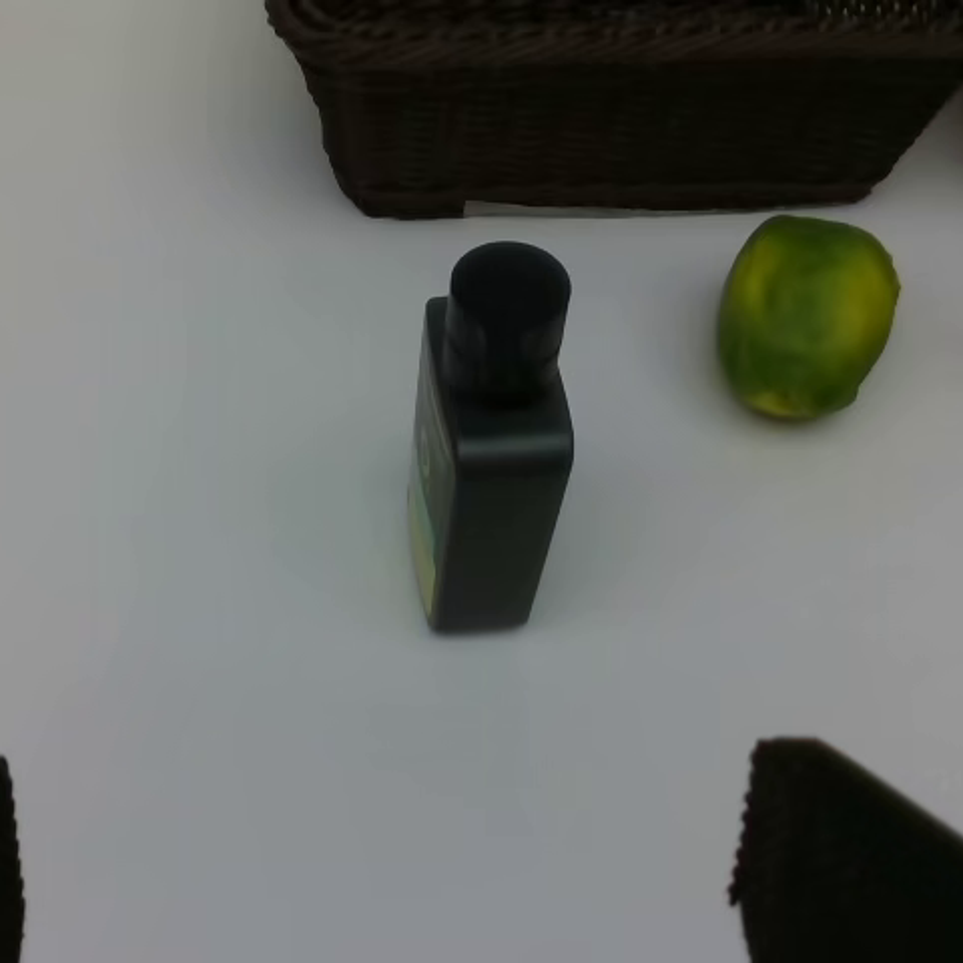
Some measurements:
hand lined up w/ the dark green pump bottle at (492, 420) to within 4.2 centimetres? No
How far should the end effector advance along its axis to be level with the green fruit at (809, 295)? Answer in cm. 32.3 centimetres
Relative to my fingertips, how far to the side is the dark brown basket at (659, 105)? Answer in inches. Right: 4.7 inches
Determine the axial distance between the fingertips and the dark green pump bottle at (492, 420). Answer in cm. 21.4 centimetres
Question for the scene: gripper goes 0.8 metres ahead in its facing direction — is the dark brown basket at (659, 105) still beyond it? No
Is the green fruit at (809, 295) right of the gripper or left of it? Right
